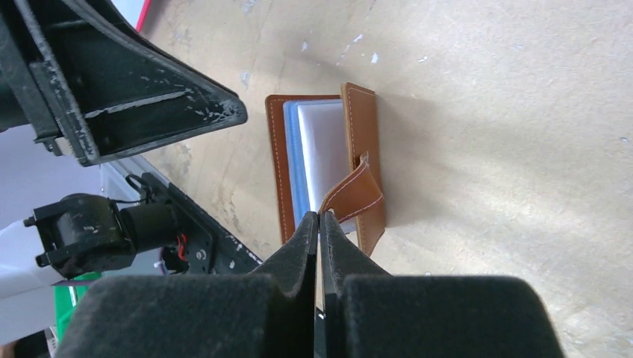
How much farther than the surface at (x=102, y=306) is the surface at (x=325, y=215) from the camera (centimetres)?
Answer:
10 centimeters
Find the depth of the surface at (x=213, y=108). (Unit: centimetres)
Answer:
18 centimeters
depth from camera for the surface at (x=264, y=211)
(Unit: centimetres)
Answer:
34 centimeters
Camera-to-surface at (x=537, y=136) range (centimetres)?
Answer:
18 centimeters
